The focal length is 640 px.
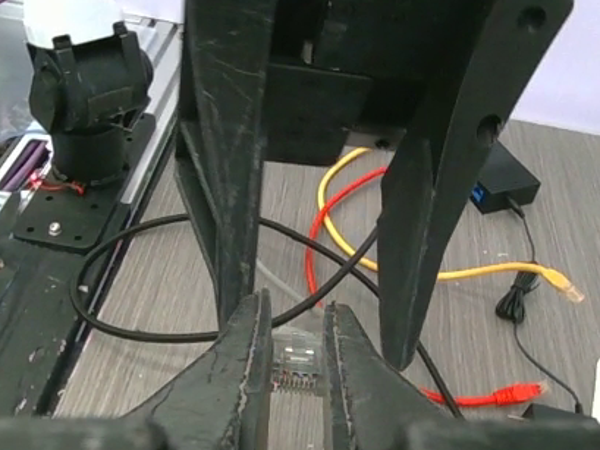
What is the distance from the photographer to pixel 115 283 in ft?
1.686

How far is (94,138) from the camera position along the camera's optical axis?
54.3 centimetres

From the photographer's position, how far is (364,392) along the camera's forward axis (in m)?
0.088

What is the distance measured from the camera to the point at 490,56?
0.559 feet

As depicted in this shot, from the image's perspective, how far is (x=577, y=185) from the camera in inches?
27.30

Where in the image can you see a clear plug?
(298,358)

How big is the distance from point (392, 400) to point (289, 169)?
57.0cm

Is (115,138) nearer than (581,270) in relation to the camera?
Yes

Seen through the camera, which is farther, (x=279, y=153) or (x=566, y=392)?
(x=566, y=392)

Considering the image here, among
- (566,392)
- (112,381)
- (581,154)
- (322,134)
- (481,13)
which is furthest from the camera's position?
(581,154)

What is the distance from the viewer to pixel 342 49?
189 mm

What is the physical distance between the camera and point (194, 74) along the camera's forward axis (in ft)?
0.548

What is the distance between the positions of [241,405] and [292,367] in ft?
0.161

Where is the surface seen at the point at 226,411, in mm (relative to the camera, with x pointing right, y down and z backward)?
(-9, 24, -80)

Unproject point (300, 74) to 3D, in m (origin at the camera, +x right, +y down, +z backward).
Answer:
(0.000, -0.047, -0.197)

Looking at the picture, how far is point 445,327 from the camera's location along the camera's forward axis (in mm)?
523

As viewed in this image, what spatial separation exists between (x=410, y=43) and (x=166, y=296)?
370 mm

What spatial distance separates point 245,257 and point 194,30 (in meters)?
0.063
